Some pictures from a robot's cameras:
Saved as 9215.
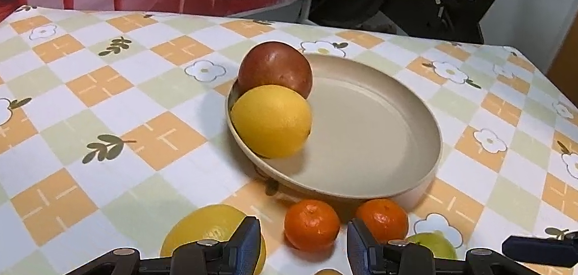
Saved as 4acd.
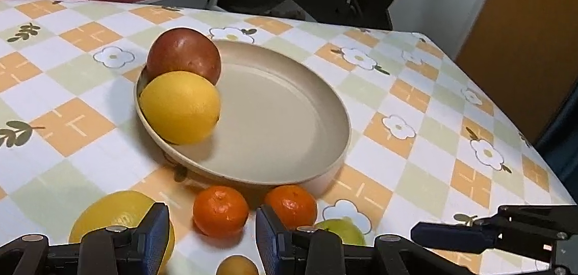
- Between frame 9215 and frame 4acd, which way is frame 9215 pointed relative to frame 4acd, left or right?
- Left.
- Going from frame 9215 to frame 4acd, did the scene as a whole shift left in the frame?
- Yes.
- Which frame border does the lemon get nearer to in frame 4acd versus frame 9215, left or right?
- Left.
